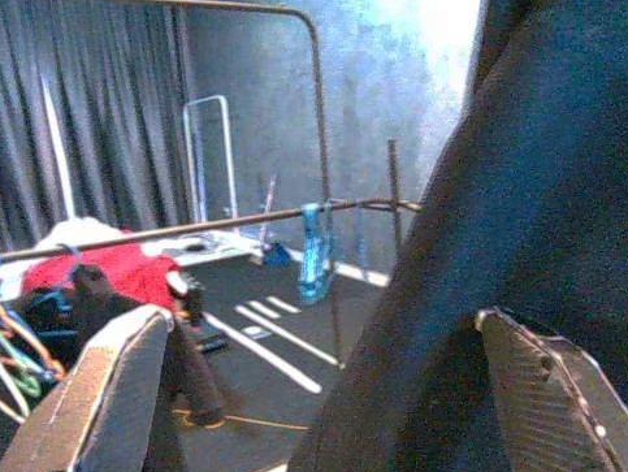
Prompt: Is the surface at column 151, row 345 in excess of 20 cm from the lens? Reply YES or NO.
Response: NO.

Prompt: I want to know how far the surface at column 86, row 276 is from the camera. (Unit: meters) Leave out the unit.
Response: 0.865

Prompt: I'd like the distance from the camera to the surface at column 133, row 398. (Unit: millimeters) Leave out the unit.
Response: 79

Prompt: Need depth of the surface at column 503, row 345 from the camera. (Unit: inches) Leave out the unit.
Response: 3.9

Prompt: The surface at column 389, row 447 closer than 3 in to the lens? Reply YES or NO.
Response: NO.

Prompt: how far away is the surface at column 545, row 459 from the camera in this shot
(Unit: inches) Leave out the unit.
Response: 3.2

